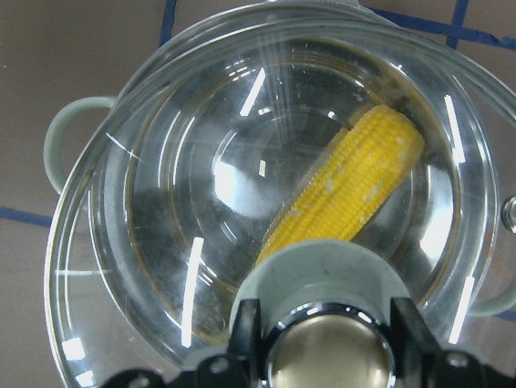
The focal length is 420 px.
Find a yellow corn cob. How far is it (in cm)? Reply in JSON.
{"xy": [377, 152], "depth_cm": 28.2}
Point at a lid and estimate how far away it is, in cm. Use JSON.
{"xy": [129, 269], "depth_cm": 22.5}
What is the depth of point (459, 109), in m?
0.214
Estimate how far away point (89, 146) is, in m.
0.185
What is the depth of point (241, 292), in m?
0.159
